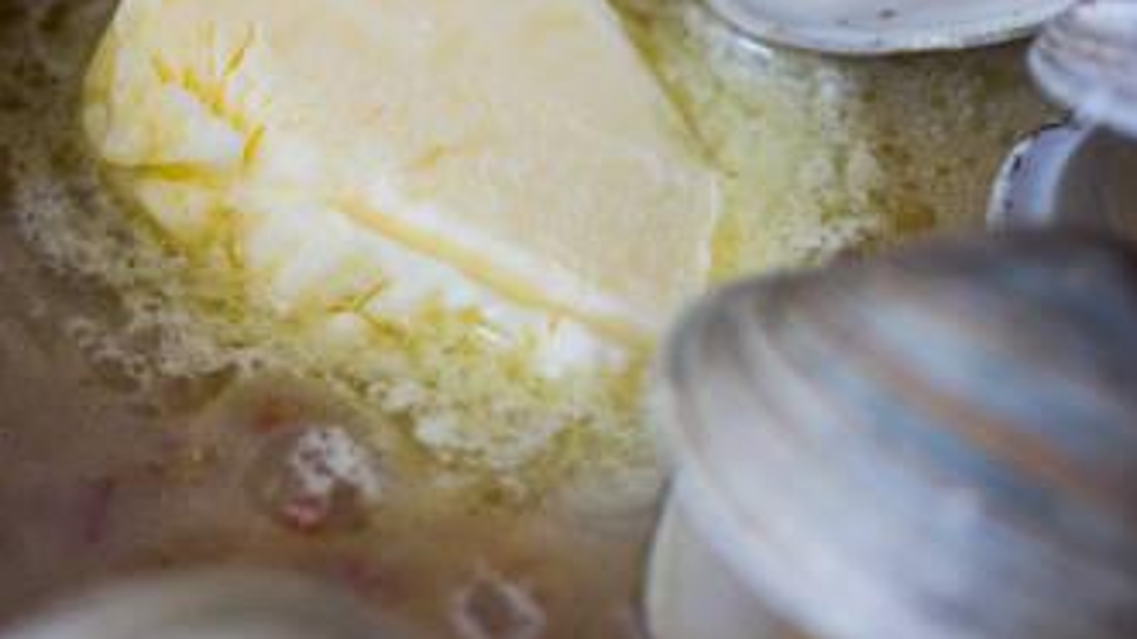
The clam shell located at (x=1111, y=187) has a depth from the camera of 23.4 centimetres.
